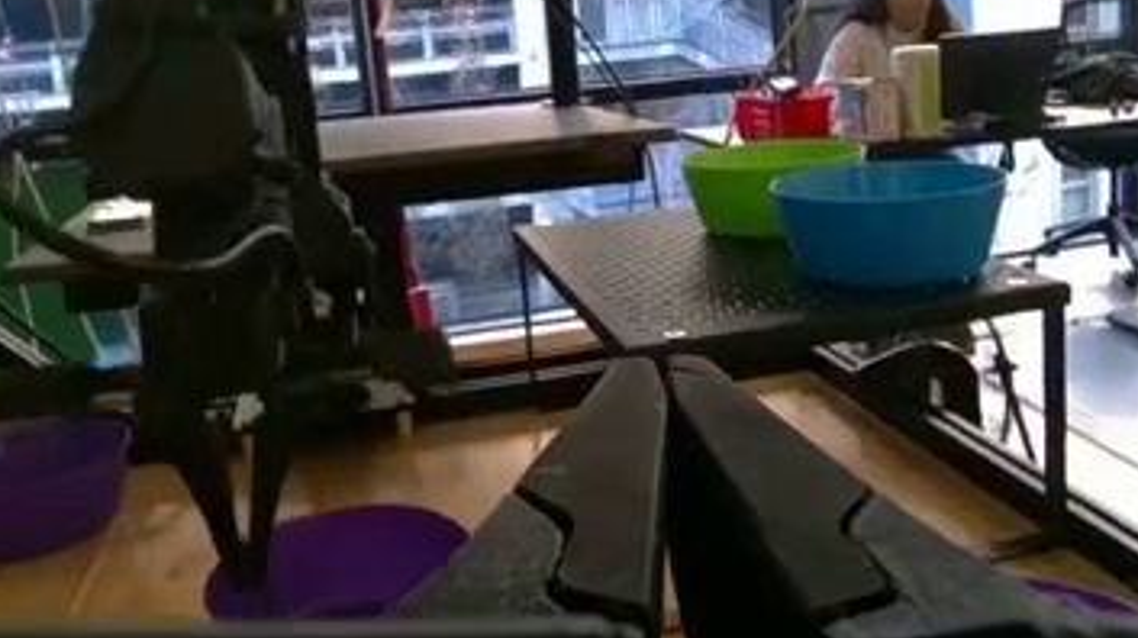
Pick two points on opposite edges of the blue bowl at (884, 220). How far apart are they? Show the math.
Actual span ≈ 10.0 cm
Opposite edges: (781, 225), (994, 225)
Span in the image = 994 − 781 = 213 px
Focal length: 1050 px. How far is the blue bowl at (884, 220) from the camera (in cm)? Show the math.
Depth = focal length × actual span / span in the image = 1050 × 10.0 / 213 = 49.3 cm
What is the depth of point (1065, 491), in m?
0.516
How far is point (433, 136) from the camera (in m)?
1.347
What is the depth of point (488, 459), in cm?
69.0
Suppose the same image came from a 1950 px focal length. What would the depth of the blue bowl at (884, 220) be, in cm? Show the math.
Depth = focal length × actual span / span in the image = 1950 × 10.0 / 213 = 91.5 cm
